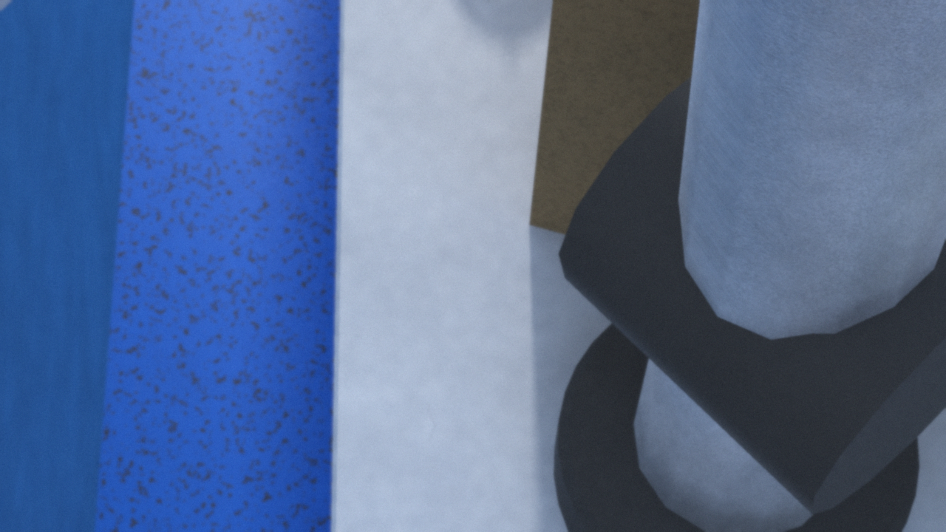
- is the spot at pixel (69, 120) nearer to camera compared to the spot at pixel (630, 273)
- no
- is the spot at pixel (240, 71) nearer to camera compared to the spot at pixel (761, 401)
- no
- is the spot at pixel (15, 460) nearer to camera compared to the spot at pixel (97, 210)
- yes
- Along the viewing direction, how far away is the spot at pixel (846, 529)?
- The depth is 0.80 m.
